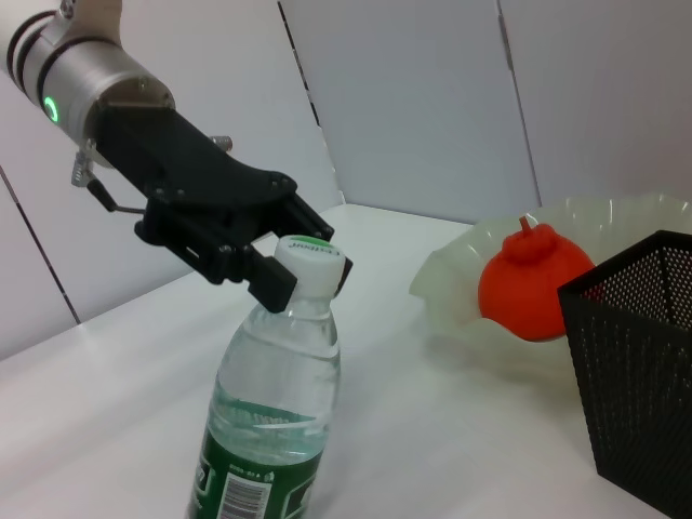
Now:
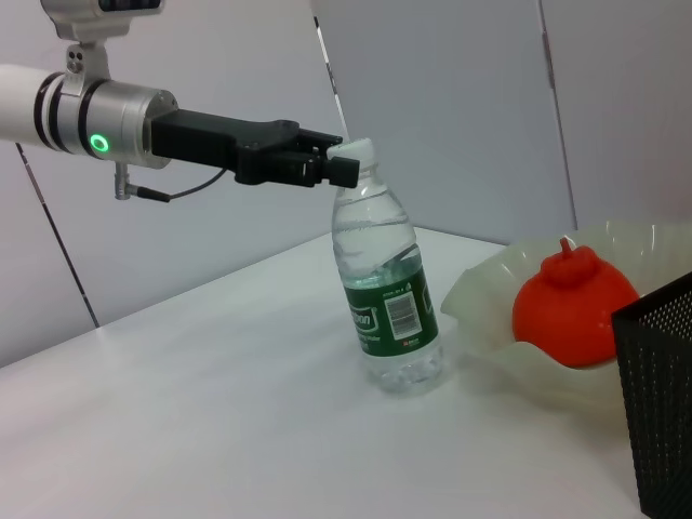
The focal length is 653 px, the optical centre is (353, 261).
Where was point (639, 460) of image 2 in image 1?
[591, 425]
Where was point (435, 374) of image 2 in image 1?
[403, 353]
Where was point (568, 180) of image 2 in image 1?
[529, 158]
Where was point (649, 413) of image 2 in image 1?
[597, 381]
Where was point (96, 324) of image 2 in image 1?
[77, 321]
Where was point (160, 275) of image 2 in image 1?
[135, 268]
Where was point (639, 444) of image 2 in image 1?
[590, 411]
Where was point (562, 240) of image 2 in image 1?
[522, 219]
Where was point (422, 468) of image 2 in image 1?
[392, 444]
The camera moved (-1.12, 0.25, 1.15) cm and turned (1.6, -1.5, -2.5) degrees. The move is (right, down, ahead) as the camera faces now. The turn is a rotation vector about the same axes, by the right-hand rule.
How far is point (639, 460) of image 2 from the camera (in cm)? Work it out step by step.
Same point in image 1: (591, 425)
Lens distortion: small
Corrected for the turn = (591, 425) rotated by (-1.6, 1.5, 2.5) degrees = (605, 457)
Parallax in x = 605 - 639 = -34 px
Pixels from centre = 605 - 353 = 252 px
Depth = (focal length * move right - pixels from centre * move ahead) / parallax = (653 * (-1.12) - 252 * 1.15) / (-34) = (-731.36 - 289.8) / (-34) = -1021.16 / (-34) = 30.0 cm
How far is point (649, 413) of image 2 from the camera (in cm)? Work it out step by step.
Same point in image 1: (597, 381)
Lens distortion: small
Corrected for the turn = (597, 381) rotated by (-1.6, 1.5, 2.5) degrees = (612, 412)
Parallax in x = 612 - 649 = -37 px
Pixels from centre = 612 - 353 = 259 px
Depth = (focal length * move right - pixels from centre * move ahead) / parallax = (653 * (-1.12) - 259 * 1.15) / (-37) = (-731.36 - 297.85) / (-37) = -1029.21 / (-37) = 27.8 cm
